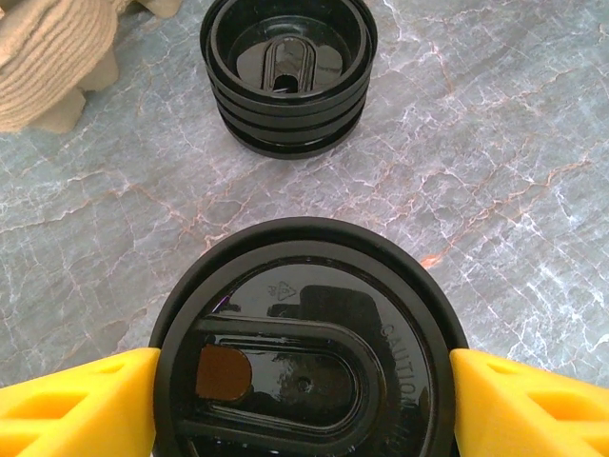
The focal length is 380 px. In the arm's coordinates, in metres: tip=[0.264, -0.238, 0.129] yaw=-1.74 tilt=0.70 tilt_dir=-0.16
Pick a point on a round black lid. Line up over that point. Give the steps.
Round black lid: pixel (304, 315)
Going straight down, the gripper lands at: (304, 367)
Error right in the image ≈ 0.000 m
Error up in the image ≈ 0.012 m
Image right, in the arm's axes = (cos(yaw), sin(yaw)) = (cos(-1.74), sin(-1.74)) = (-0.168, -0.986)
Image up, in the arm's axes = (-sin(yaw), cos(yaw)) = (0.986, -0.168)
Move = error right × image right + error up × image up = 0.000 × (-0.168, -0.986) + 0.012 × (0.986, -0.168) = (0.012, -0.002) m
Goal = tip + move = (0.264, -0.238) + (0.012, -0.002) = (0.276, -0.240) m
Length of the move = √(0.012² + (-0.002)²) = 0.012 m
Already lined up (within 0.02 m)? 0.012 < 0.02, so yes
